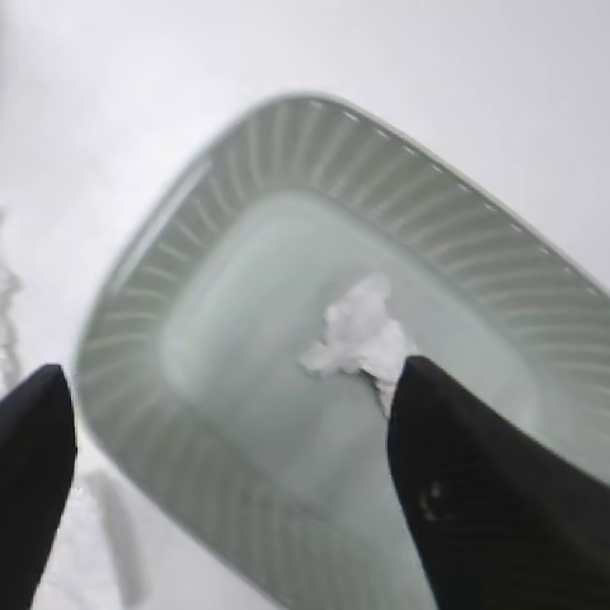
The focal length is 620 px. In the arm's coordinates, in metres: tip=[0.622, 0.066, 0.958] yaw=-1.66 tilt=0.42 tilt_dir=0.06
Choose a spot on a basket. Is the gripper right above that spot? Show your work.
Basket: pixel (151, 406)
Going straight down, the gripper lands at: (254, 332)
Gap right in the picture ~ -0.045 m
Gap up in the picture ~ -0.030 m
Picture right, in the arm's axes = (cos(yaw), sin(yaw)) = (cos(-1.66), sin(-1.66)) = (-0.089, -0.996)
Picture up, in the arm's axes = (-sin(yaw), cos(yaw)) = (0.996, -0.089)
Move = gap right * picture right + gap up * picture up = -0.045 * (-0.089, -0.996) + (-0.030) * (0.996, -0.089) = (-0.026, 0.047) m
New position = tip + move = (0.622, 0.066) + (-0.026, 0.047) = (0.596, 0.113) m
Distance to move = sqrt((-0.026)**2 + 0.047**2) = 0.054 m
Lined up (within 0.02 m)? 0.054 >= 0.02, so no
